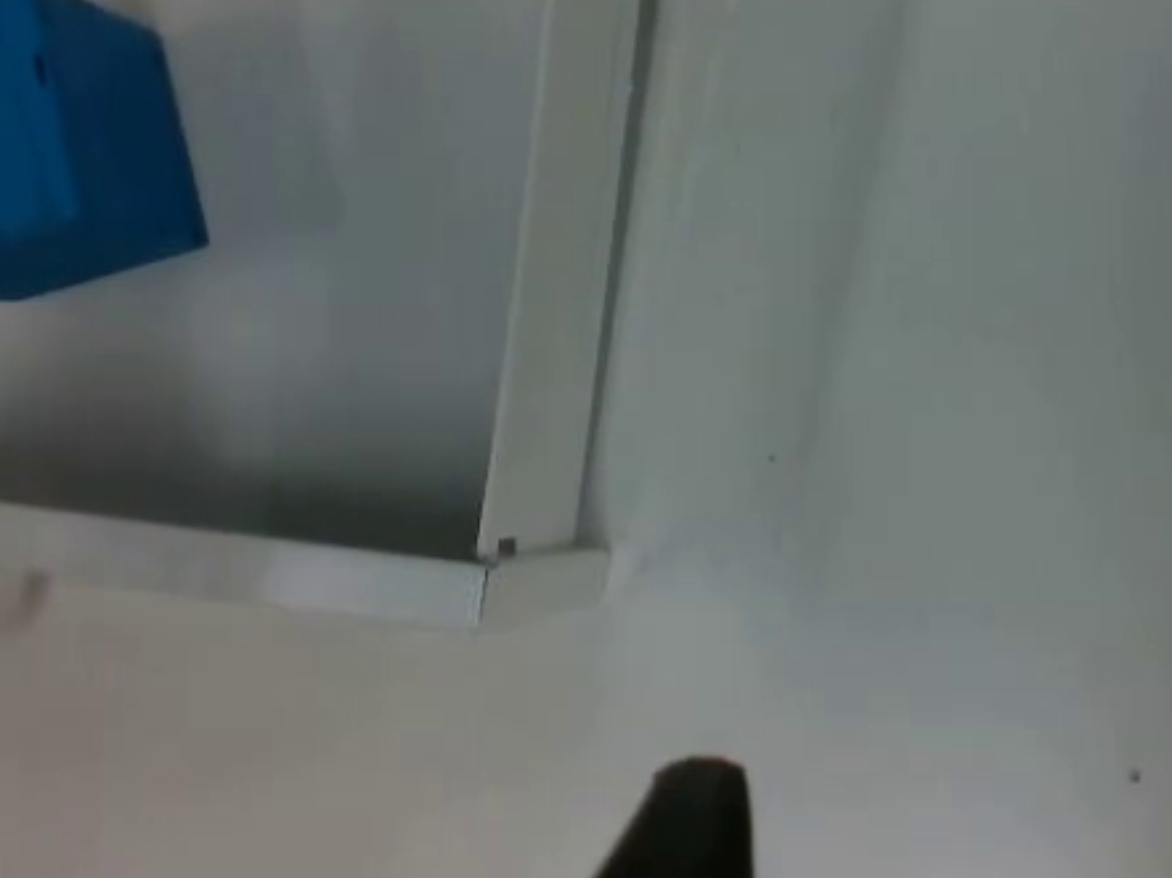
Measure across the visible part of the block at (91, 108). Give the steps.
Physical size ~ 5.9 cm
Edge pixels: (91, 3), (91, 279)
Size in the image = 279 - 3 = 276 px
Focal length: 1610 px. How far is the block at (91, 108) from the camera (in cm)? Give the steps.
Depth = focal length * physical size / size in the image = 1610 * 5.9 / 276 = 34.4 cm
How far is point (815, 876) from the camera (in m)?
0.333
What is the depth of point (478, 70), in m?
0.371
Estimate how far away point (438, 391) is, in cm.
36.0
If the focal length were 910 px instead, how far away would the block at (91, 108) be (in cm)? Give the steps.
Depth = focal length * physical size / size in the image = 910 * 5.9 / 276 = 19.5 cm
